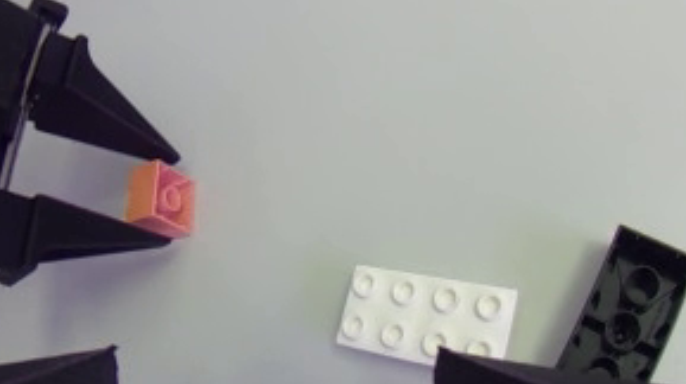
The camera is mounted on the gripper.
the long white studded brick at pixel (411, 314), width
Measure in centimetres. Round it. 3 cm
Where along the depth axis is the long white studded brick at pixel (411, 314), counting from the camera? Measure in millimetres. 203 mm
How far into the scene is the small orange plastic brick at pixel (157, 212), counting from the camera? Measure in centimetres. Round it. 27 cm
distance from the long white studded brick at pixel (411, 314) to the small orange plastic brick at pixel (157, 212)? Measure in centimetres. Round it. 14 cm
